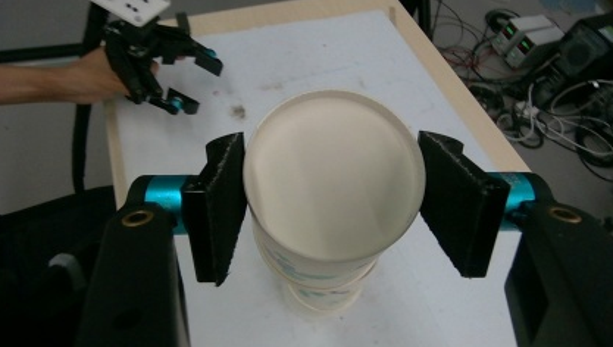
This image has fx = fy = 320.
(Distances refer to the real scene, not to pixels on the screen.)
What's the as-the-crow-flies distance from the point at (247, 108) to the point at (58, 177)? Just about 93.0 cm.
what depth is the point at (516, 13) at Close to 182.1 cm.
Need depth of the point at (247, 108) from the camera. It's about 48.3 cm away.
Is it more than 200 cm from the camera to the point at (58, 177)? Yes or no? No
